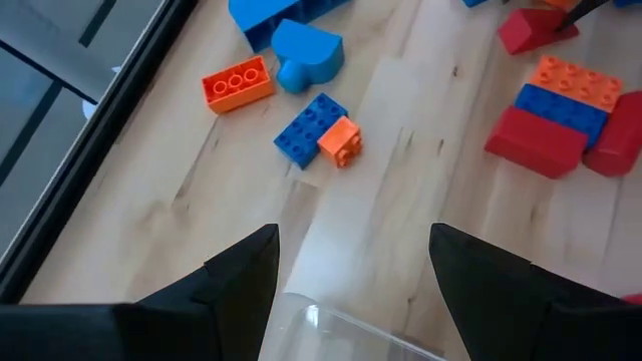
### Work out how far the gripper fingertips are from the smooth-faced orange block at x=242, y=84.
Around 24.5 cm.

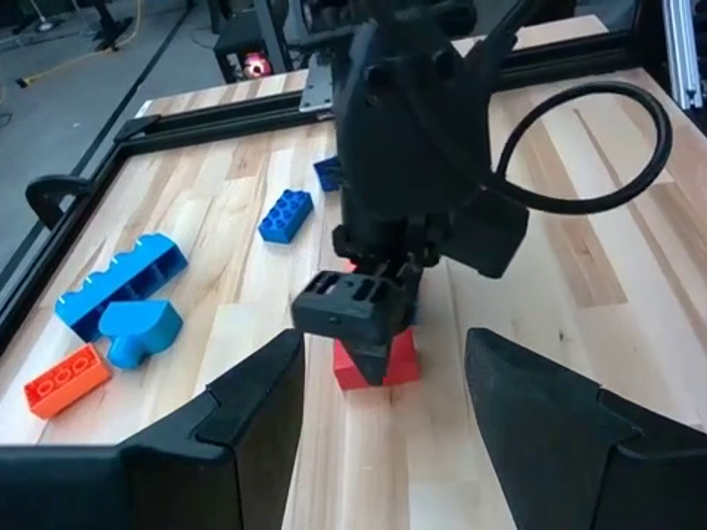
### Work out how far the gripper fingertips are from the orange block at x=65, y=383.
Around 39.3 cm.

